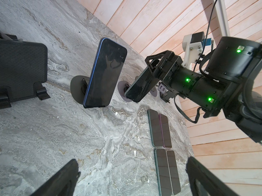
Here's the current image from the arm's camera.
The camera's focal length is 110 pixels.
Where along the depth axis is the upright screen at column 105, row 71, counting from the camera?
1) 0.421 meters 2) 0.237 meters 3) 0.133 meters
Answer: 2) 0.237 meters
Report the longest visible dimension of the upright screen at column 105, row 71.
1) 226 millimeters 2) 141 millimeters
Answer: 2) 141 millimeters
